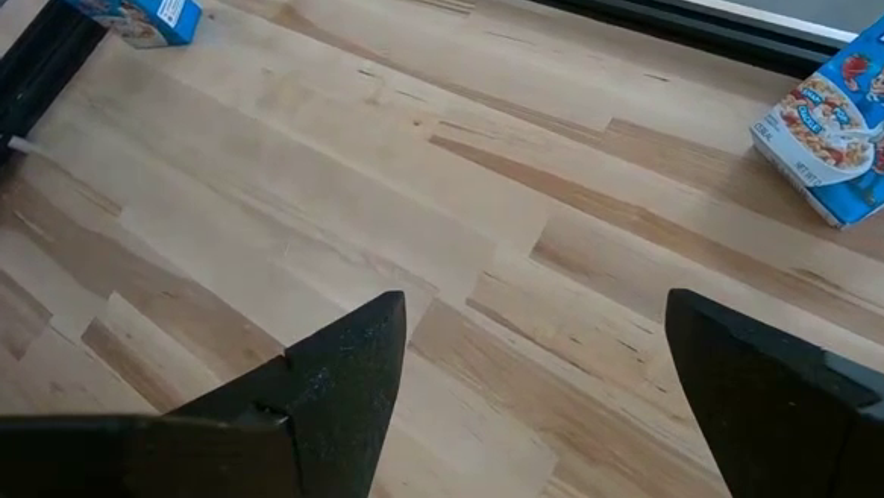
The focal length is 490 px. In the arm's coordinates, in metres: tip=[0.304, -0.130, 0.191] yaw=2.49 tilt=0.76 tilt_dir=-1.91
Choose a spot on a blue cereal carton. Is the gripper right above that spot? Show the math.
Blue cereal carton: pixel (865, 131)
Where the gripper would land: (607, 374)
Gap right in the image ≈ 0.142 m
Gap up in the image ≈ 0.114 m
Image right, in the arm's axes = (cos(yaw), sin(yaw)) = (cos(2.49), sin(2.49)) = (-0.795, 0.606)
Image up, in the arm's axes = (-sin(yaw), cos(yaw)) = (-0.606, -0.795)
Move = gap right × image right + gap up × image up = 0.142 × (-0.795, 0.606) + 0.114 × (-0.606, -0.795) = (-0.182, -0.005) m
New position = tip + move = (0.304, -0.130) + (-0.182, -0.005) = (0.122, -0.135) m
Distance to move = √((-0.182)² + (-0.005)²) = 0.182 m
Lined up (within 0.02 m)? 0.182 ≥ 0.02, so no
